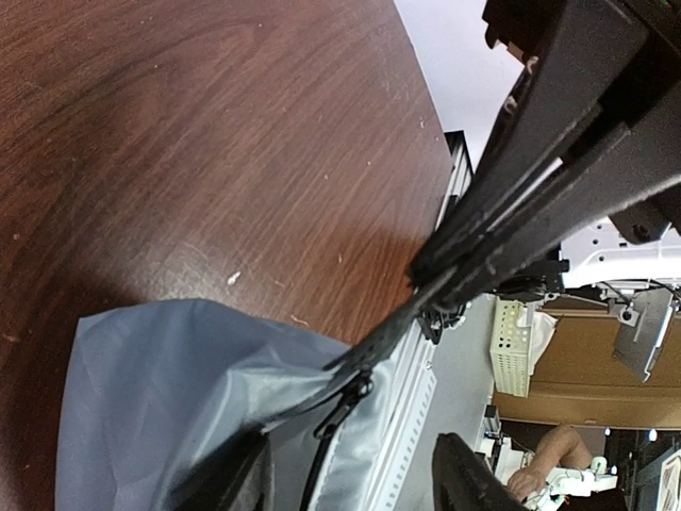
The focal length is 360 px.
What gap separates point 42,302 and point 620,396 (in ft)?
9.622

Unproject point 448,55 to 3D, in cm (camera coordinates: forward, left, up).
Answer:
(40.7, -13.0, 27.8)

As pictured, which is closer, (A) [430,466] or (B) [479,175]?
(B) [479,175]

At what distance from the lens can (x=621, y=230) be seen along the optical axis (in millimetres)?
104

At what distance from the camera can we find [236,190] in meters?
0.174

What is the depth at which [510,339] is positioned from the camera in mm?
660

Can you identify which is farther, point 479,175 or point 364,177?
point 364,177

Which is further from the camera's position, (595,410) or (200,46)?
(595,410)

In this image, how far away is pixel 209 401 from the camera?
0.070 meters

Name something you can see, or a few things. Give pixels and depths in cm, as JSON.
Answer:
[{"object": "dark wooden table", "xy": [160, 128], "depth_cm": 13.5}, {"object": "pouch", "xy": [181, 406], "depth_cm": 7.4}]

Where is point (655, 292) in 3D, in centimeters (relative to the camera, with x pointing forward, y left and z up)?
(59.0, -67.4, -5.8)

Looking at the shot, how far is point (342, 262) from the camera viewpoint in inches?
10.03

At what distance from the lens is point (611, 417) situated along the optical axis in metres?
2.171

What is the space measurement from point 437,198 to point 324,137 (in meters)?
0.233

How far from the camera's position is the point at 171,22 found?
0.130 metres

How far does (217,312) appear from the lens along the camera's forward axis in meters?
0.097

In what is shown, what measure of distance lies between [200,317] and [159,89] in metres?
0.109

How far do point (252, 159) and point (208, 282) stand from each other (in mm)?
70
